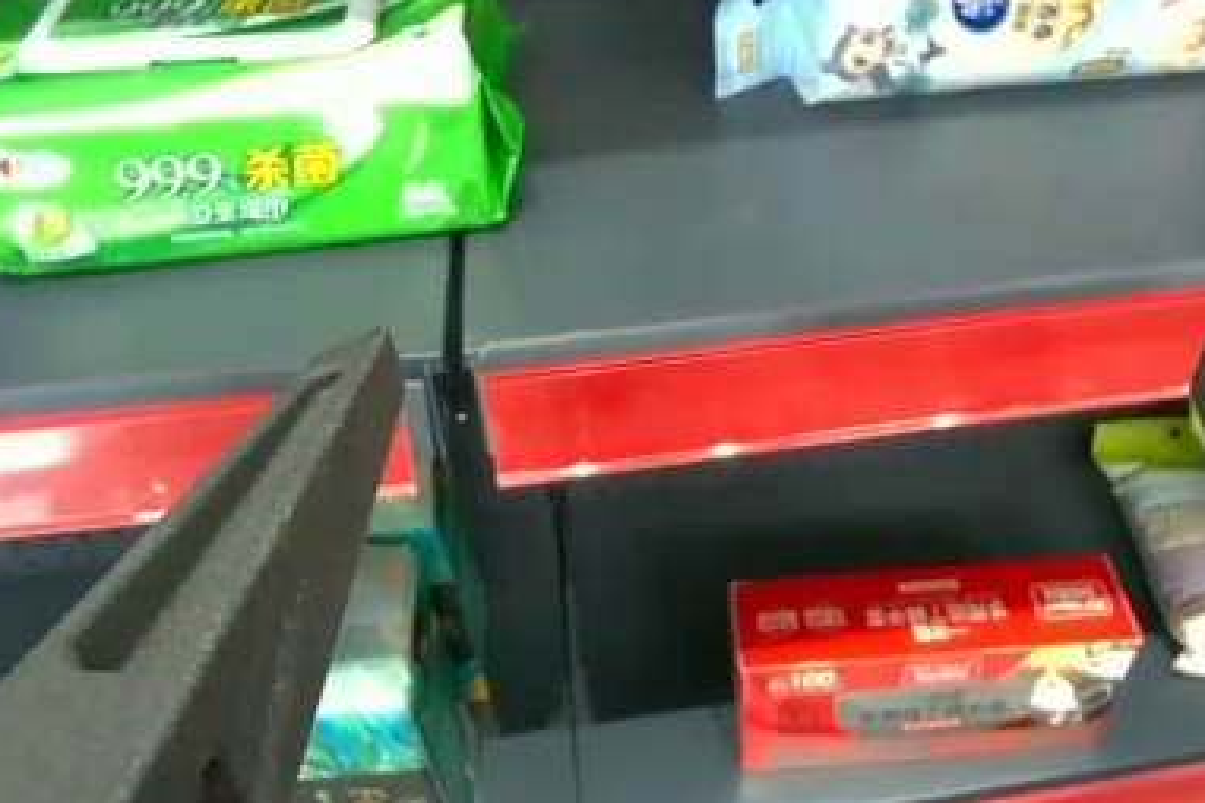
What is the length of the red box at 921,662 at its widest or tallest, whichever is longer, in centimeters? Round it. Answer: Roughly 24 cm.
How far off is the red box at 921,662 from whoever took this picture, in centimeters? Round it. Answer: Roughly 60 cm.
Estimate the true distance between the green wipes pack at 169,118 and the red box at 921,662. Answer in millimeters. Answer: Roughly 464 mm.
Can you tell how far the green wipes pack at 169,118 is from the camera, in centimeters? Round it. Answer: Roughly 35 cm.
